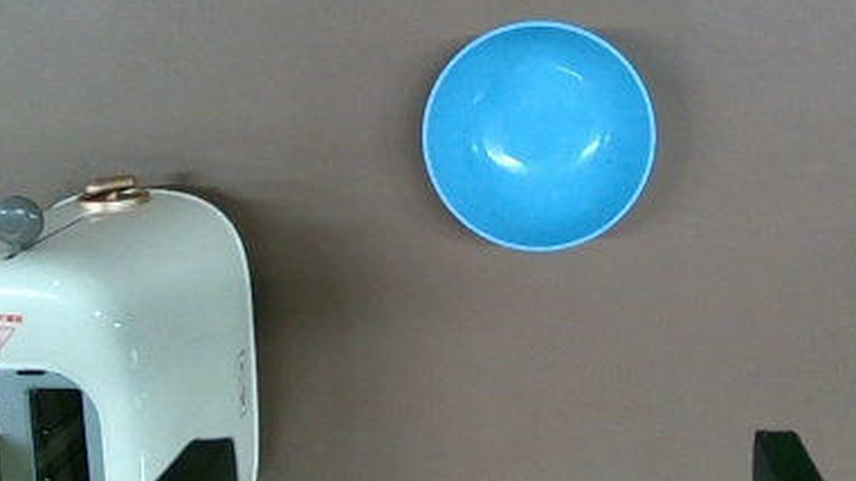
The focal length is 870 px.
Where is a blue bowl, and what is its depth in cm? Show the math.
Location: (540, 133)
Edges: (423, 135), (654, 135)
Size in pixels = 654 − 423 = 231 px
True size ≈ 13.6 cm
Distance from the camera = focal length × true size ÷ size in pixels = 870 × 13.6 ÷ 231 = 51.2 cm
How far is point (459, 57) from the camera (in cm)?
50.2
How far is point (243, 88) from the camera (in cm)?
55.0
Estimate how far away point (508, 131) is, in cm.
54.7
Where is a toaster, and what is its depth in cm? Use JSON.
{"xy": [95, 324], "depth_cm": 40.8}
